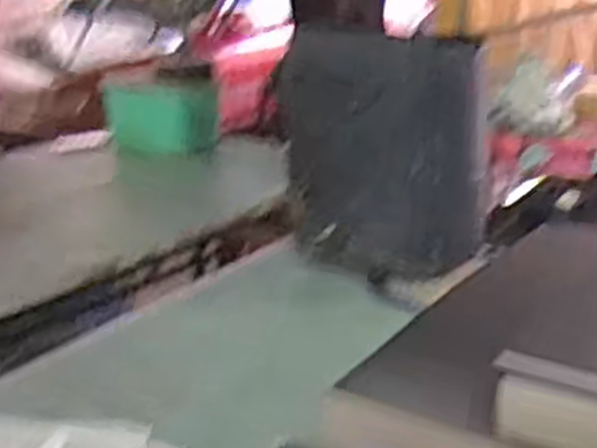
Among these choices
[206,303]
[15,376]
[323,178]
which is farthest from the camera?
[323,178]

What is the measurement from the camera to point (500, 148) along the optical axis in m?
2.560

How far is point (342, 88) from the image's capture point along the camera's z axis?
4.432 ft

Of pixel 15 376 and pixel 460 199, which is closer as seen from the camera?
pixel 15 376

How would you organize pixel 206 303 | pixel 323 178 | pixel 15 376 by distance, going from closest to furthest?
pixel 15 376
pixel 206 303
pixel 323 178

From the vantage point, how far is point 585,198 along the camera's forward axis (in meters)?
1.978

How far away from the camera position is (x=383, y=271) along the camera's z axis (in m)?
1.363

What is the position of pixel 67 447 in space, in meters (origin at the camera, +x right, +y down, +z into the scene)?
(-0.225, 0.218, 0.955)

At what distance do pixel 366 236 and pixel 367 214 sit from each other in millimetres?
32

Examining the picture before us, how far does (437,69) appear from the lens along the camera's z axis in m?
1.290

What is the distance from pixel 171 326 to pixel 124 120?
71.07 inches

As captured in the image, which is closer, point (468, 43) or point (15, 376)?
point (15, 376)

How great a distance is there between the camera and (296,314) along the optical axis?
129.5 cm

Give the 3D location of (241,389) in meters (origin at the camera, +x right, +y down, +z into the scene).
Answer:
(-0.070, 0.208, 1.202)

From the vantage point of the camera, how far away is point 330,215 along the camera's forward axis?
139.4 centimetres

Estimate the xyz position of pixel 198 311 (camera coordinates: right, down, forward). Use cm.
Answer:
(-13.1, 11.5, 125.6)

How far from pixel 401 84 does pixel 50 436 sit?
65.8 cm

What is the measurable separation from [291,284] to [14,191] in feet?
3.587

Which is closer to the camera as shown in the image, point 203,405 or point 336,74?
point 203,405

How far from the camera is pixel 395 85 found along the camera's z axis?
51.35 inches

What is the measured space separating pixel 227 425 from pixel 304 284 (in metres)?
0.259

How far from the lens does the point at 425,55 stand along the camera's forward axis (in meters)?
1.278

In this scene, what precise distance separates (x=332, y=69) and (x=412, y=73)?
0.425 feet
